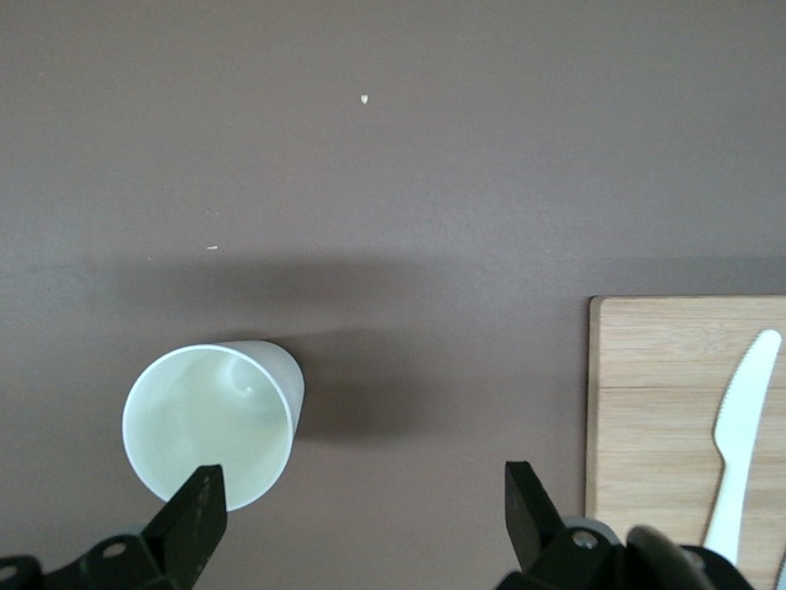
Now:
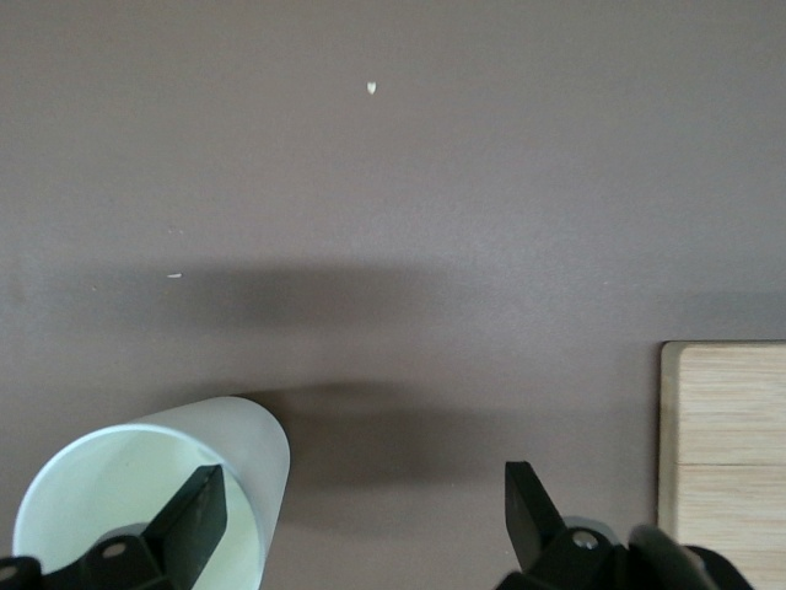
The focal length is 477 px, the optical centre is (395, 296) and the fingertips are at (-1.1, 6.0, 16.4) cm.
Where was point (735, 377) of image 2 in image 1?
[641, 322]
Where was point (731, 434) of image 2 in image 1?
[638, 364]
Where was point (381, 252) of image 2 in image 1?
[373, 228]
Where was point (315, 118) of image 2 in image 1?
[319, 123]
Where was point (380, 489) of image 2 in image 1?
[375, 412]
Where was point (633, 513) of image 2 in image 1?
[568, 428]
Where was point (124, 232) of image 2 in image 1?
[172, 214]
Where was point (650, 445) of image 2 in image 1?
[581, 376]
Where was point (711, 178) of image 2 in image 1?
[630, 168]
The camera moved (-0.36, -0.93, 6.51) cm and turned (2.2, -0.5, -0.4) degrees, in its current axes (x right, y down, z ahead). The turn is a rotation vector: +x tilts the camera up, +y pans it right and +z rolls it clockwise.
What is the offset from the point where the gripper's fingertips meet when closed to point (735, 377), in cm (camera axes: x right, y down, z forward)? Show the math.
Match in image 1: (641, 322)
Lens distortion: small
Corrected for the turn = (641, 322) rotated by (-2.2, 0.5, 0.4) degrees = (647, 342)
Parallax in x = 647 - 735 = -88 px
Pixels from centre = 647 - 395 = 252 px
Depth = (focal length * move right - pixels from centre * move ahead) / parallax = (477 * (-0.36) - 252 * 6.51) / (-88) = (-171.72 - 1640.52) / (-88) = -1812.24 / (-88) = 20.6 cm
Right of the camera = (x - centre x) * depth / focal length = (735 - 395) * 20.6 / 477 = 14.7 cm
Down from the camera = (y - centre y) * depth / focal length = (377 - 296) * 20.6 / 477 = 3.5 cm
From the fingertips = (right, down, depth) - fingertips = (14.7, 3.5, 20.6) - (-1.1, 6.0, 16.4) = (15.8, -2.5, 4.2) cm
Would the fingertips close on that exact spot? no
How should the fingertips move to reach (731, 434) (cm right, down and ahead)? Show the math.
Match in image 1: (638, 364)
Lens distortion: small
Corrected for the turn = (638, 364) rotated by (-2.2, 0.5, 0.4) degrees = (644, 385)
Parallax in x = 644 - 731 = -87 px
Pixels from centre = 644 - 395 = 249 px
Depth = (focal length * move right - pixels from centre * move ahead) / parallax = (477 * (-0.36) - 249 * 6.51) / (-87) = (-171.72 - 1620.99) / (-87) = -1792.71 / (-87) = 20.6 cm
Right of the camera ≈ 14.7 cm
Down from the camera ≈ 6.0 cm
From the fingertips = (right, down, depth) - fingertips = (14.7, 6.0, 20.6) - (-1.1, 6.0, 16.4) = (15.8, 0.0, 4.2) cm
Would the fingertips close on that exact spot? no
